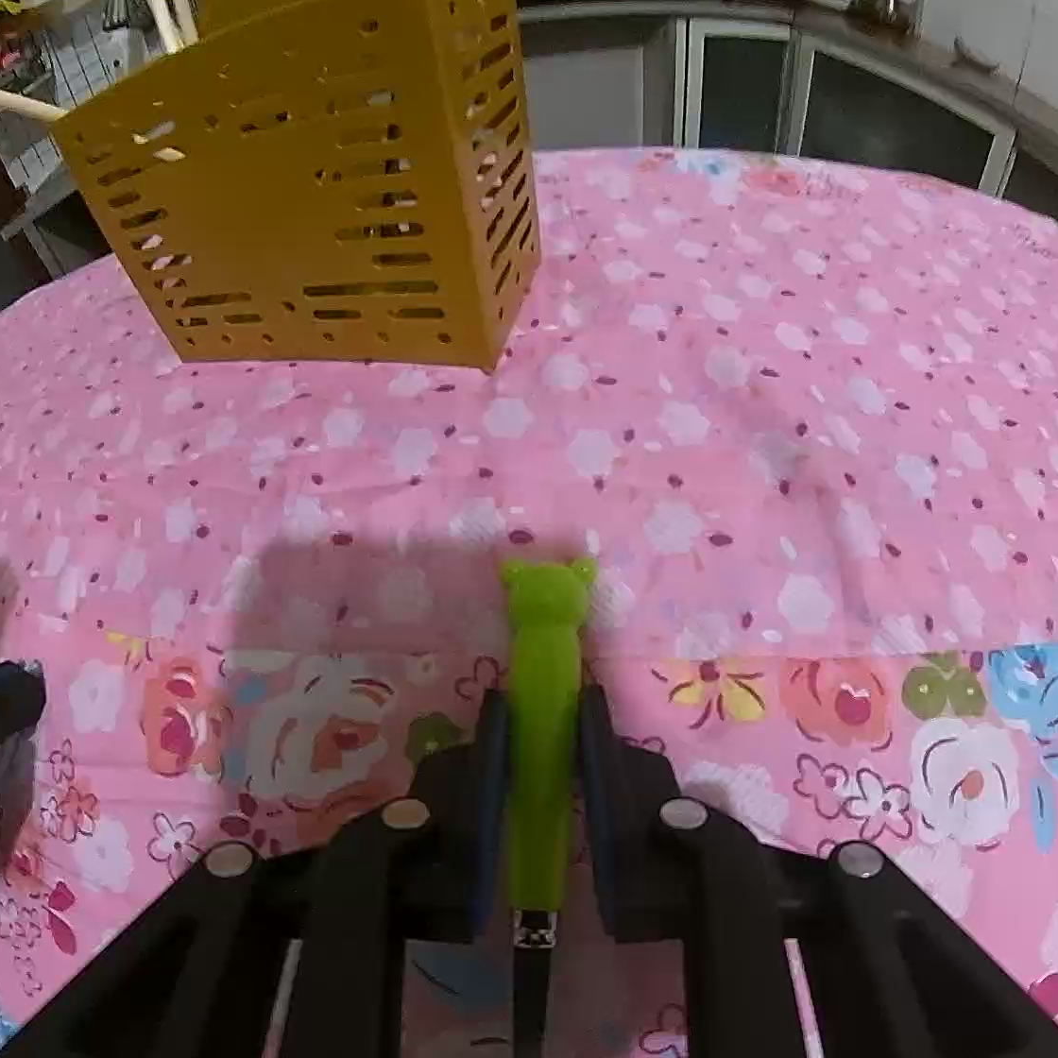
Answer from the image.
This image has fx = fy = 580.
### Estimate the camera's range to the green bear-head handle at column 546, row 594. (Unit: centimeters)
roughly 12.9 centimeters

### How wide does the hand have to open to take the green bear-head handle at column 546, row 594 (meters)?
roughly 0.019 meters

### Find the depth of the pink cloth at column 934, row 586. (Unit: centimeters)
roughly 13.2 centimeters

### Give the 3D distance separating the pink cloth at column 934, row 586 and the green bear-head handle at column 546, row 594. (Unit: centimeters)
roughly 10.6 centimeters

